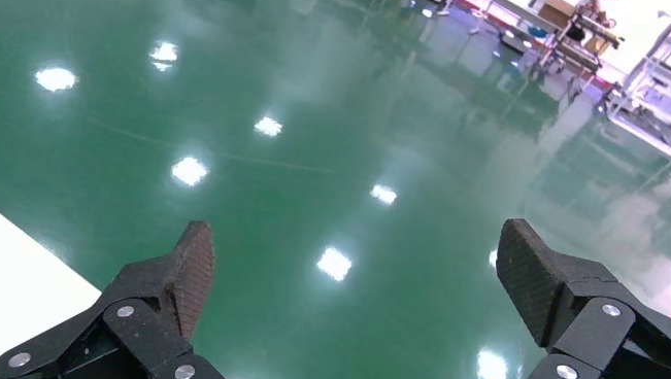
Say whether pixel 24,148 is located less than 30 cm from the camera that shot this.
No

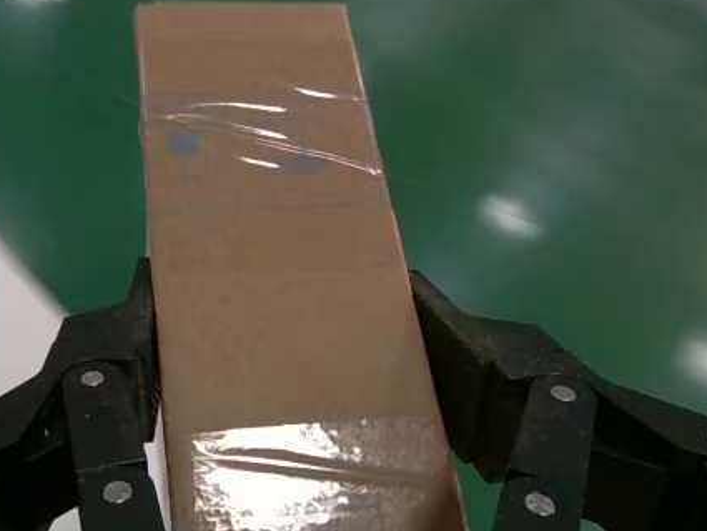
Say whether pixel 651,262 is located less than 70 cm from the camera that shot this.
No

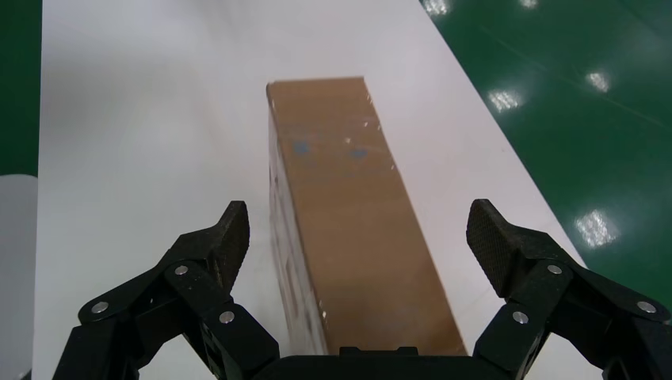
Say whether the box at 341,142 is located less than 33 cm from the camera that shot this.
Yes

